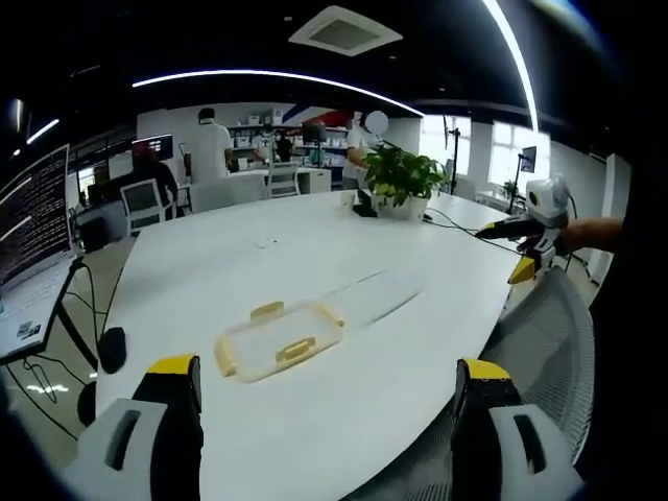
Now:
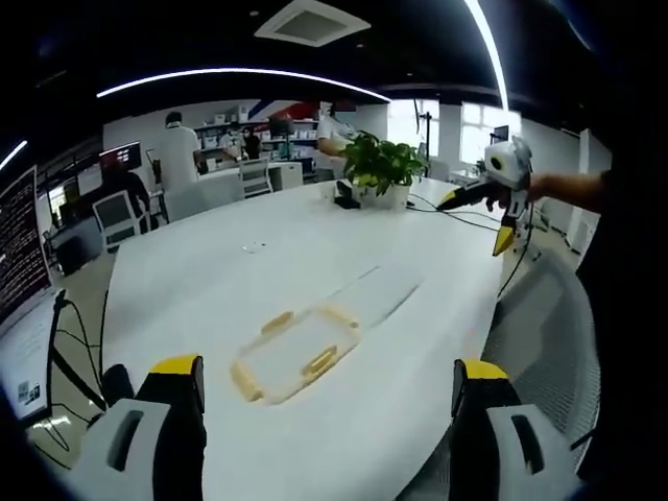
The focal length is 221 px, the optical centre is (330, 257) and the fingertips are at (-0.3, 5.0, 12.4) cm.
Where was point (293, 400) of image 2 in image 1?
[267, 381]
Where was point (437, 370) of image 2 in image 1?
[423, 374]
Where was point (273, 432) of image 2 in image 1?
[239, 407]
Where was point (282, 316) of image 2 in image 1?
[272, 304]
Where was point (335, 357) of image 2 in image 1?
[314, 348]
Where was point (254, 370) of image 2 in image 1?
[238, 351]
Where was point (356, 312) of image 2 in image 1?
[345, 312]
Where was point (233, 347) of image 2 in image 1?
[222, 326]
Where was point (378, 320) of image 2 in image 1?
[367, 322]
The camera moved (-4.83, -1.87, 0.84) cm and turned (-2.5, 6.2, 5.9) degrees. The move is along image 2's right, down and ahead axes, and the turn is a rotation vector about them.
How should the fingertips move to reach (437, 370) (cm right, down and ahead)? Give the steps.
Same point in image 1: (423, 374)
Lens distortion: too large to triangulate
Estimated depth: about 26.4 cm
Right of the camera: about 15.7 cm
Down from the camera: about 16.3 cm
From the fingertips = (right, down, depth) - fingertips = (15.7, 16.3, 26.4) - (-0.3, 5.0, 12.4) = (16.0, 11.3, 14.0) cm
Is that point where the fingertips would close? no
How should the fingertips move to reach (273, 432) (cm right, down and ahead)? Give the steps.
Same point in image 1: (239, 407)
Lens distortion: too large to triangulate
Estimated depth: about 19.3 cm
Right of the camera: about -6.6 cm
Down from the camera: about 20.5 cm
From the fingertips = (right, down, depth) - fingertips = (-6.6, 20.5, 19.3) - (-0.3, 5.0, 12.4) = (-6.3, 15.5, 6.9) cm
Is that point where the fingertips would close? no
